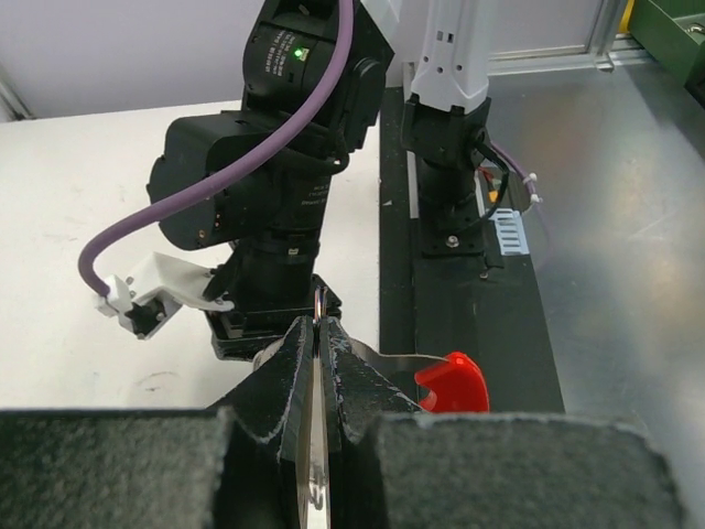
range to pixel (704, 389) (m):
0.430
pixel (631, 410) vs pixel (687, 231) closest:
pixel (631, 410)
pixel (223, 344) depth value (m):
0.319
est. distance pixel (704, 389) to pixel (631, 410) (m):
0.067
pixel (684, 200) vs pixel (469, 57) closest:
pixel (469, 57)
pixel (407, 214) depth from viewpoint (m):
0.591
